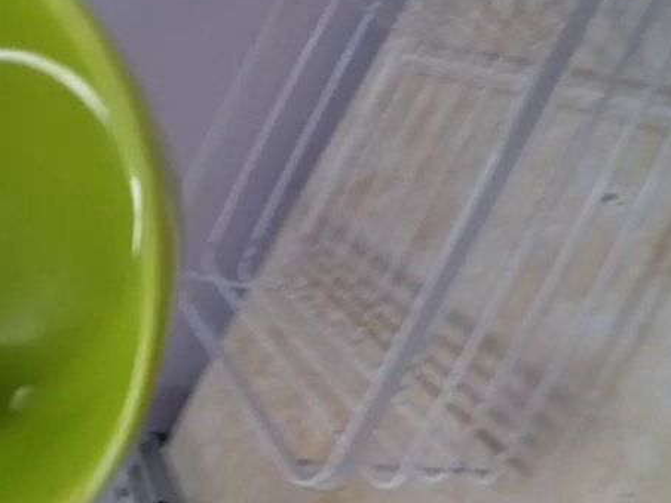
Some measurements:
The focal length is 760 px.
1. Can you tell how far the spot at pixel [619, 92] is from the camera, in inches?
15.2 inches
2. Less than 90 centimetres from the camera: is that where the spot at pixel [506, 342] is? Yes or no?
yes
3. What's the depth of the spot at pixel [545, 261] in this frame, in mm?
387 millimetres
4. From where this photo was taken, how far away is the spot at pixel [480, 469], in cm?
37.0 centimetres
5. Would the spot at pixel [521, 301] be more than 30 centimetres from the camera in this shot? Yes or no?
yes
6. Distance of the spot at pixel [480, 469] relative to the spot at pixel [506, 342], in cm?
6.7 centimetres
